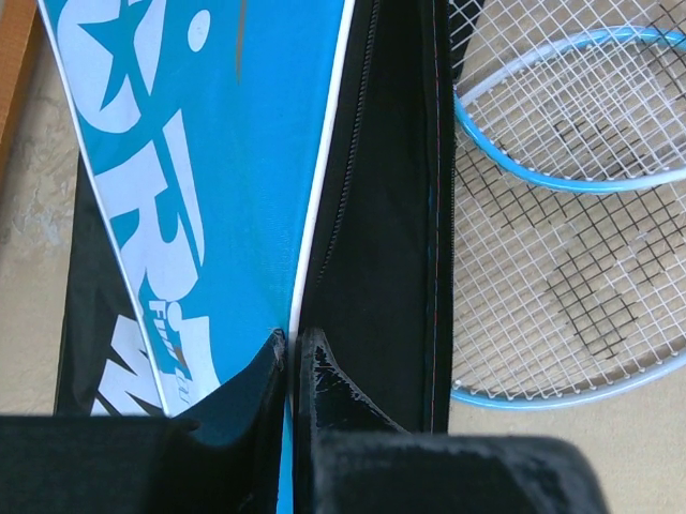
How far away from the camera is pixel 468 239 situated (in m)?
0.274

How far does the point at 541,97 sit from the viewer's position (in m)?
0.263

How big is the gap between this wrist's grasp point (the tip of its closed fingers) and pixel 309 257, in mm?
29

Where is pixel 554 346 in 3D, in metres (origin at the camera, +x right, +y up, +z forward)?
(0.125, -0.053, 0.275)

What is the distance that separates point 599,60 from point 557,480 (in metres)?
0.286

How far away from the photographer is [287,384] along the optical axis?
0.344ft

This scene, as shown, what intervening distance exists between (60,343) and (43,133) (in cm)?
14.0

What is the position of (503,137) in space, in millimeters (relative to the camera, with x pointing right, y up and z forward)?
(92, 68, 267)

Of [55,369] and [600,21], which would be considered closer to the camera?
[600,21]

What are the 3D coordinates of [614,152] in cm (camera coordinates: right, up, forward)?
(15.1, 5.8, 26.1)

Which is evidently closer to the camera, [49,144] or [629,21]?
[629,21]

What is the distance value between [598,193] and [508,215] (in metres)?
0.049

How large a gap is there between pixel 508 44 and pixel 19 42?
289 millimetres

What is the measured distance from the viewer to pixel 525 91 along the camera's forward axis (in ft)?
0.866

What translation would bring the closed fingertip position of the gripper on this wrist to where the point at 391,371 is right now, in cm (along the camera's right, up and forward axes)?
(4.3, -4.4, 13.7)

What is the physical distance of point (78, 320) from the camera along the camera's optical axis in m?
0.289

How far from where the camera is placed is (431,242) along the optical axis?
0.908ft

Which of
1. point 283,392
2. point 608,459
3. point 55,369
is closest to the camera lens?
point 283,392

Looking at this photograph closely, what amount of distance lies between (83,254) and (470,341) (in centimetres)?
24.9

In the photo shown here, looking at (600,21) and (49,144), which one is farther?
(49,144)

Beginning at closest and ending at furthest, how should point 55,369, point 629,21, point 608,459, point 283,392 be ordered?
point 283,392 < point 629,21 < point 608,459 < point 55,369

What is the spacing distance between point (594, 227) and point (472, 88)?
0.346 feet

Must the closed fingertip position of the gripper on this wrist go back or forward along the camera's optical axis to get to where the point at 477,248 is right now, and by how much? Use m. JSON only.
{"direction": "forward", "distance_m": 0.127}

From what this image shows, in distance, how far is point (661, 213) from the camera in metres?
0.262

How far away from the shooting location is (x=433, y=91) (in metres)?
0.258

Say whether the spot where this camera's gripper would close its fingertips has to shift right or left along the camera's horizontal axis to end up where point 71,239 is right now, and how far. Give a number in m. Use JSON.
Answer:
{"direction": "left", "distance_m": 0.167}

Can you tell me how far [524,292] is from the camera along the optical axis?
0.898ft
